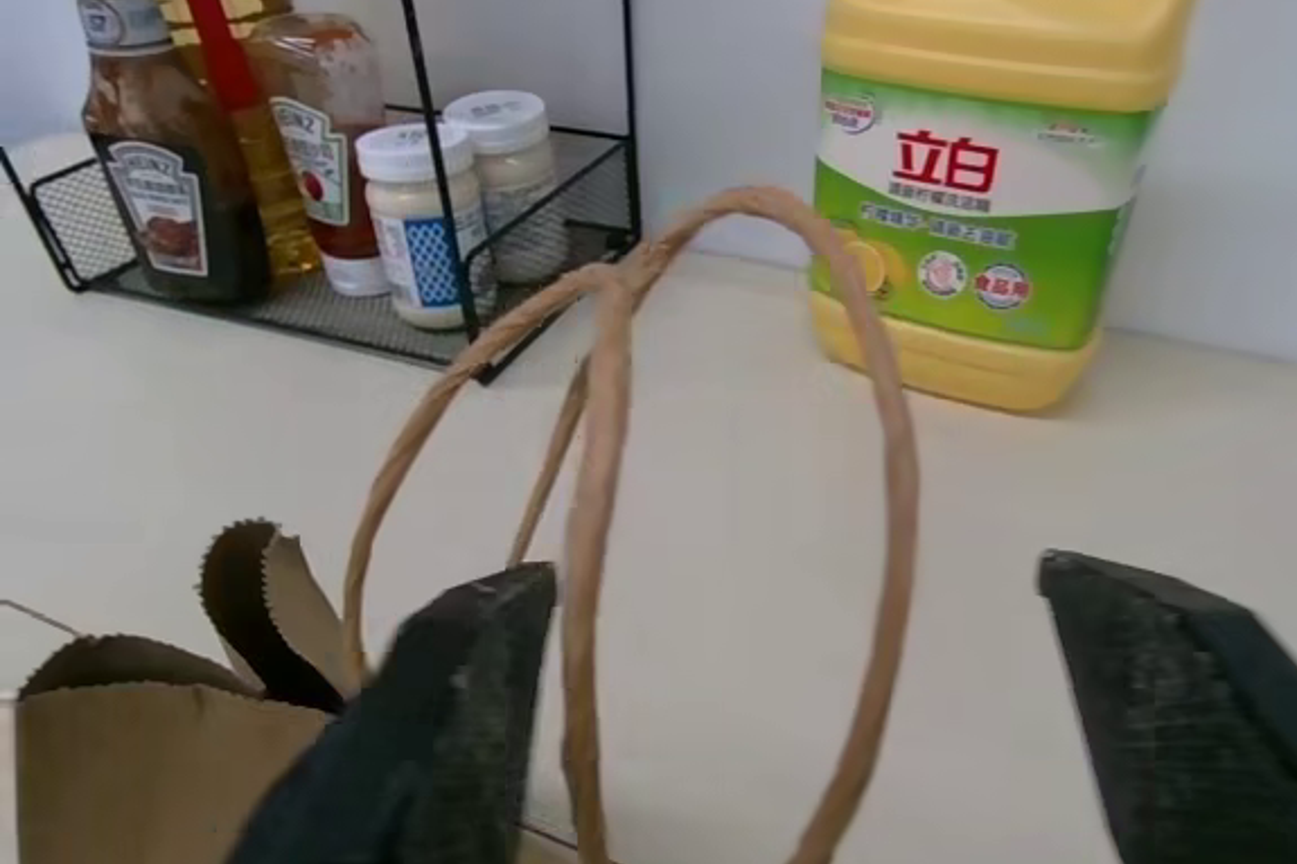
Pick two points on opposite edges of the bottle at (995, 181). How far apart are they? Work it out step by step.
True size ≈ 14.9 cm
Edges: (816, 171), (1136, 190)
Size in the image = √((1136 − 816)² + (190 − 171)²) = 321 px
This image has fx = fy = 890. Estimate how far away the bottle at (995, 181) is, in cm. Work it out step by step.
Distance from the camera = focal length × true size ÷ size in the image = 890 × 14.9 ÷ 321 = 41.3 cm
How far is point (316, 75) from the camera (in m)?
0.479
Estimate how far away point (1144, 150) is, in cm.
39.0
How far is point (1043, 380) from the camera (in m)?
0.450
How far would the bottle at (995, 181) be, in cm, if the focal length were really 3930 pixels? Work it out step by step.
Distance from the camera = focal length × true size ÷ size in the image = 3930 × 14.9 ÷ 321 = 182.4 cm
